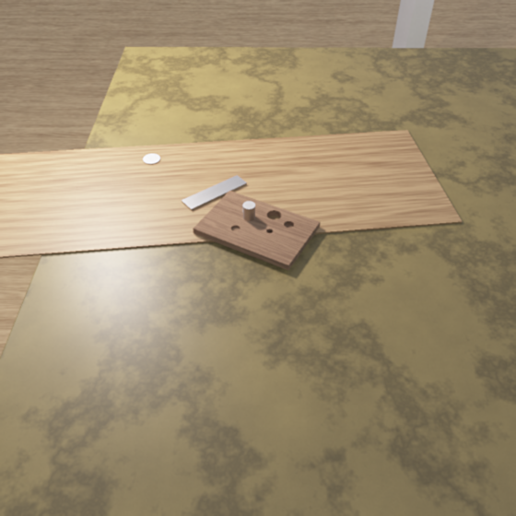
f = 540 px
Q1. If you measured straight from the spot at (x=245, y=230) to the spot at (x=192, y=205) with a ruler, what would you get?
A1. 3.5 inches

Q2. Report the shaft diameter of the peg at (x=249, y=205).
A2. 0.6 inches

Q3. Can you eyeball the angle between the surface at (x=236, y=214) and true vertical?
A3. 90 degrees

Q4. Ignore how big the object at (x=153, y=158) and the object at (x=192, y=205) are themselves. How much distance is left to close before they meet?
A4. 3.9 inches

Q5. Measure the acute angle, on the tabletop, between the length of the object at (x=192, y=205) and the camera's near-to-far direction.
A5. 51 degrees

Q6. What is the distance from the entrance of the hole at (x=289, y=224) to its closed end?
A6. 0.2 inches

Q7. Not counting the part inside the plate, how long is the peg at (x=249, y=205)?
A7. 0.8 inches

